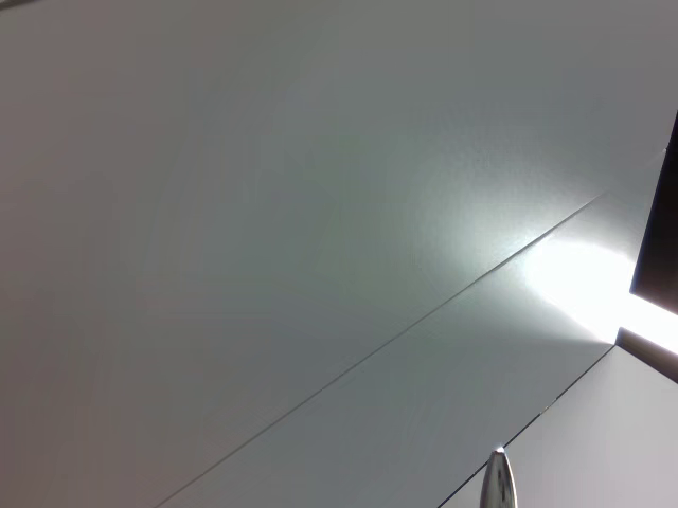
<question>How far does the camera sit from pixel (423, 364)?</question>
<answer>73 cm</answer>
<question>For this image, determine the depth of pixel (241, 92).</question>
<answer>42 cm</answer>
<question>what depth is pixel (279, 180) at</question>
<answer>47 cm</answer>
